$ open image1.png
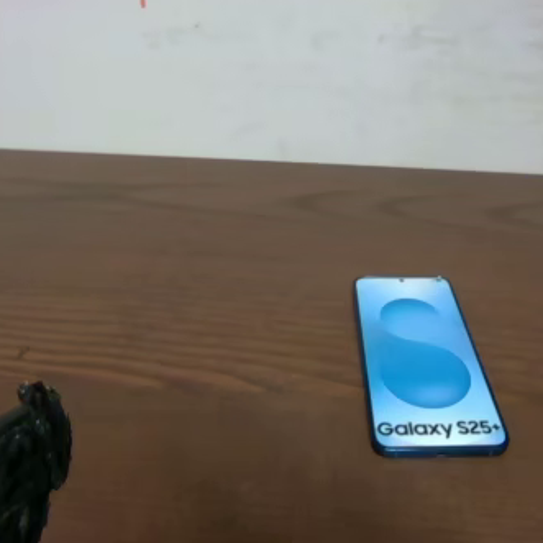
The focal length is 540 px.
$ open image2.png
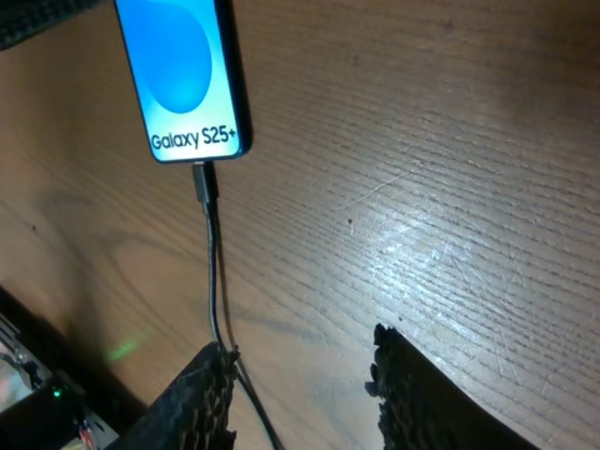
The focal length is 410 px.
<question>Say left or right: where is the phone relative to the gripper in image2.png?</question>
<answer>left</answer>
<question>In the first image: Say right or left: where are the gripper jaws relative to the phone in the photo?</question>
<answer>left</answer>
